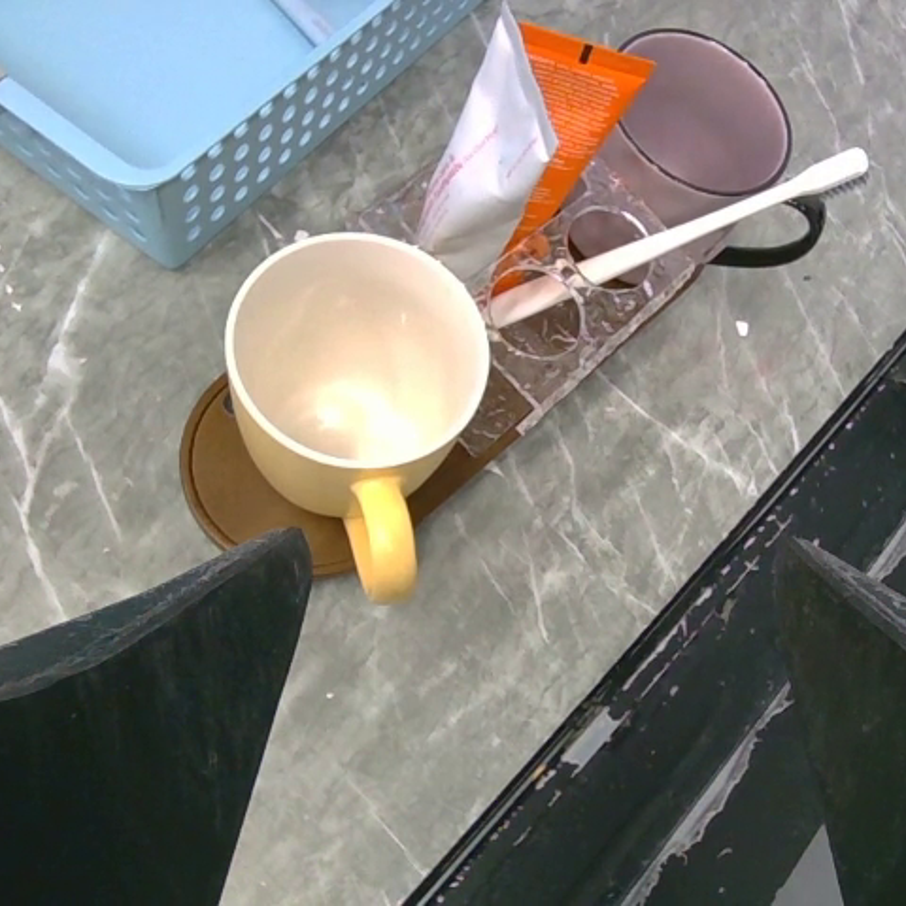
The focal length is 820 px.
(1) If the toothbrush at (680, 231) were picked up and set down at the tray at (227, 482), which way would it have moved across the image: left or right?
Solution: left
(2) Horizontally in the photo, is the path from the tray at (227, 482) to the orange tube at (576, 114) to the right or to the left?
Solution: right
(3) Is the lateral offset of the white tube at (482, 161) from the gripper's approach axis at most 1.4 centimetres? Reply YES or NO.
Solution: NO
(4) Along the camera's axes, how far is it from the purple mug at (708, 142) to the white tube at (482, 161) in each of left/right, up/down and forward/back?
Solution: left 9.6 centimetres; down 6.3 centimetres; back 14.6 centimetres
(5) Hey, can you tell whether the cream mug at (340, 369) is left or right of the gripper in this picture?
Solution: left
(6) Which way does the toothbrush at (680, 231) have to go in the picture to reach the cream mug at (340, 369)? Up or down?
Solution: down
